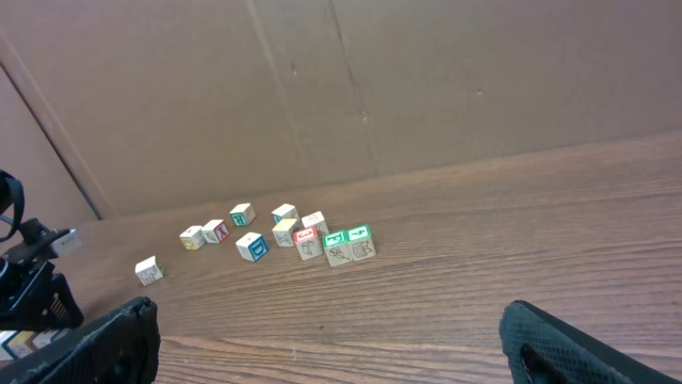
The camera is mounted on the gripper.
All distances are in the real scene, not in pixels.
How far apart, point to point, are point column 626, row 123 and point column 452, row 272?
376 millimeters

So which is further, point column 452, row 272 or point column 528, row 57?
point column 528, row 57

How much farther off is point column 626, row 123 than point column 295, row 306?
107 millimeters

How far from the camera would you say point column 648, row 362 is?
235 millimeters

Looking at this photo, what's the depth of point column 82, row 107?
817 millimeters

